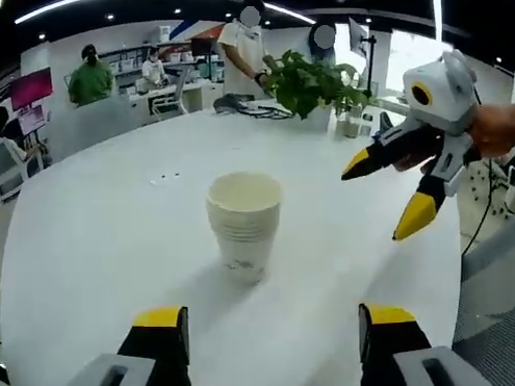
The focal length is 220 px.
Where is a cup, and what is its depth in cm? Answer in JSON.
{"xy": [242, 198], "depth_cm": 22.1}
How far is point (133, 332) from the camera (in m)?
0.070
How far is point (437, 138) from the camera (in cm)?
19.9
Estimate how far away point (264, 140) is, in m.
0.665
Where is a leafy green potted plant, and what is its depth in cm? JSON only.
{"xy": [305, 86], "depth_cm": 65.7}
